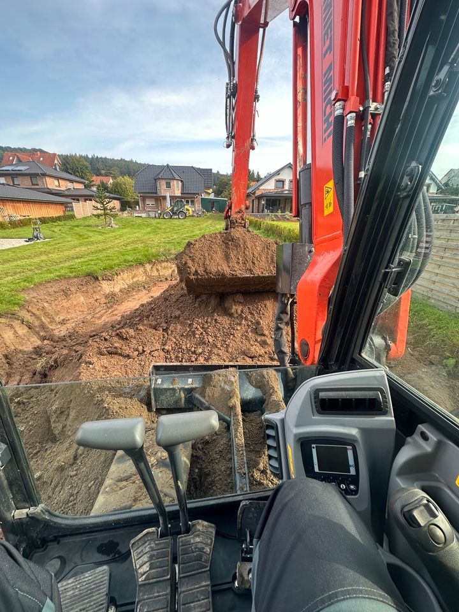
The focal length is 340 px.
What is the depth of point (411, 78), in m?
0.693
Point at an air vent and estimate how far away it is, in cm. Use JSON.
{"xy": [350, 401], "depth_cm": 80.5}
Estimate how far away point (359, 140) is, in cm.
91.0
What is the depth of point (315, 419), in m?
0.823
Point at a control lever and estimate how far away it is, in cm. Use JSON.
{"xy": [173, 442], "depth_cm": 76.2}
